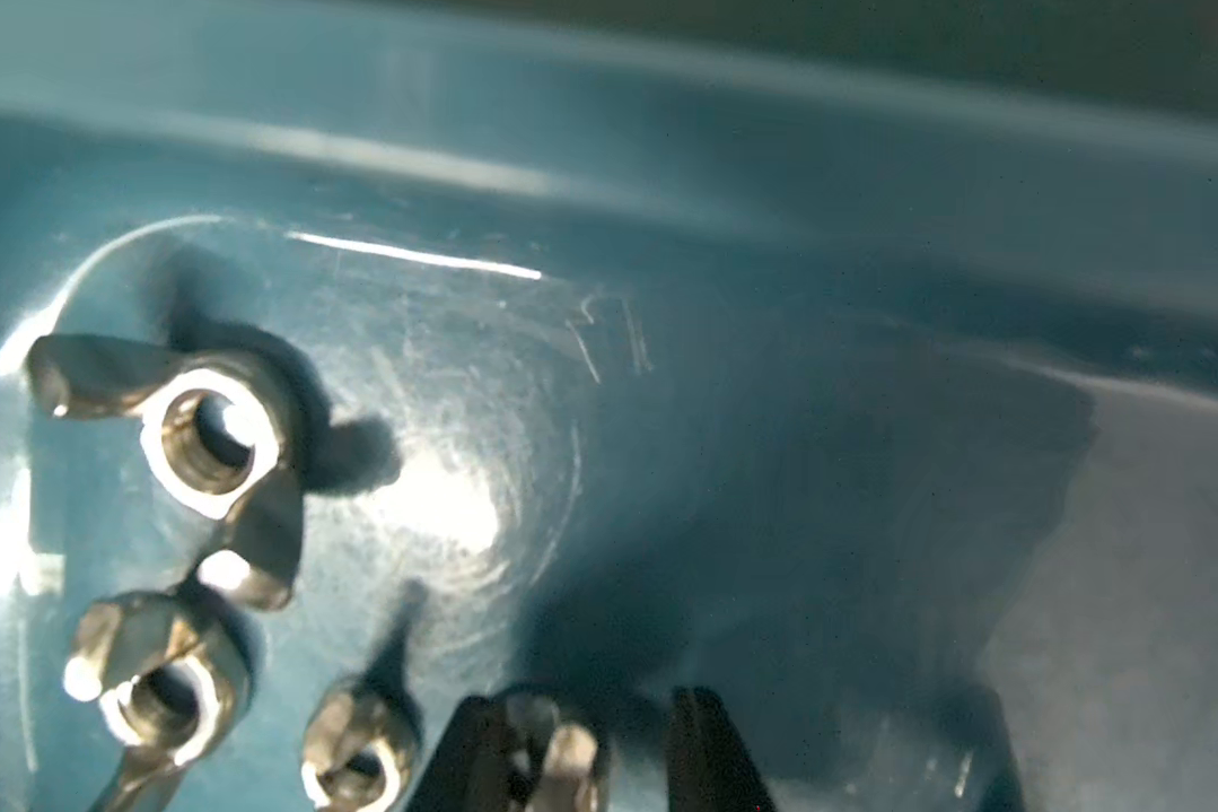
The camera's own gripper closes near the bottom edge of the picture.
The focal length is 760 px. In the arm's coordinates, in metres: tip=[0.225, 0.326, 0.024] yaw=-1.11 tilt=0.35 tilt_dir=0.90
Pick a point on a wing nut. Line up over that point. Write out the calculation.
Wing nut: pixel (551, 780)
Spot straight below the gripper: (571, 767)
Offset right in the image ~ -0.002 m
Offset up in the image ~ 0.001 m
Image right, in the arm's axes = (cos(yaw), sin(yaw)) = (cos(-1.11), sin(-1.11)) = (0.445, -0.896)
Image up, in the arm's axes = (-sin(yaw), cos(yaw)) = (0.896, 0.445)
Move = offset right * image right + offset up * image up = -0.002 * (0.445, -0.896) + 0.001 * (0.896, 0.445) = (0.000, 0.002) m
Goal = tip + move = (0.225, 0.326) + (0.000, 0.002) = (0.225, 0.328) m
Length of the move = sqrt(0.000**2 + 0.002**2) = 0.002 m
Already lined up (within 0.02 m)? 0.002 < 0.02, so yes
